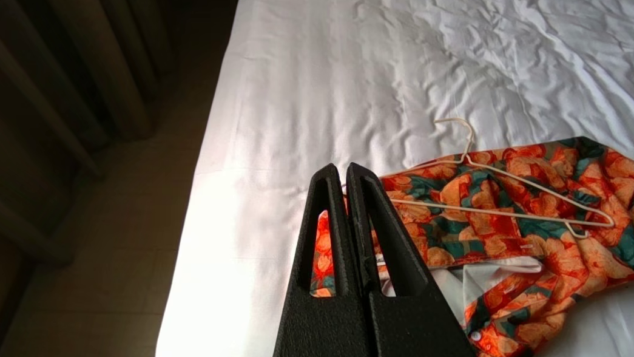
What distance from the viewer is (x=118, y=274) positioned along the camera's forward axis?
124.1 centimetres

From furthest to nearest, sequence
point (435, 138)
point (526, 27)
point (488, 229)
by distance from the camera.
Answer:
point (526, 27) → point (435, 138) → point (488, 229)

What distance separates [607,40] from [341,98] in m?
0.606

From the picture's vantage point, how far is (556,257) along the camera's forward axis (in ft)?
1.806

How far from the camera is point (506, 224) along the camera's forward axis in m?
0.580

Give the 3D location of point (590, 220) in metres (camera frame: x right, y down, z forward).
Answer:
(0.407, 0.063, 0.592)

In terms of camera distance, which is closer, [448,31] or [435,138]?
[435,138]

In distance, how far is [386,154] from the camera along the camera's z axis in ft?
2.266

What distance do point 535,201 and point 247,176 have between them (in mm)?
455

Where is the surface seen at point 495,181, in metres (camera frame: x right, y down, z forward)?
(0.273, 0.005, 0.612)

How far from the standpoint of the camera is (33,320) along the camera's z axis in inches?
43.36

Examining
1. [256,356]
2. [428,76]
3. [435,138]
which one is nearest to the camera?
[256,356]

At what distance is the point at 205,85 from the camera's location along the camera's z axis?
171.1 centimetres

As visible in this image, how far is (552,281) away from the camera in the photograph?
529 mm

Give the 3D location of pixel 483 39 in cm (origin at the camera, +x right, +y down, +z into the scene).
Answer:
(36.1, -30.3, 88.0)

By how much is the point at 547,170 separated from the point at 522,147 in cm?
6.2

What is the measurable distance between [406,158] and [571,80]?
0.405m

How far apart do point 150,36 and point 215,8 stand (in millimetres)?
612

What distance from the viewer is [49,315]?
3.668 feet

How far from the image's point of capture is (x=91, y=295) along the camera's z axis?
1.174 meters

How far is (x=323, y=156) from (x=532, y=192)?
0.337 metres

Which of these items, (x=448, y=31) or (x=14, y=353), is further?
(x=14, y=353)

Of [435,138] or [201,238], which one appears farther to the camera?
[435,138]
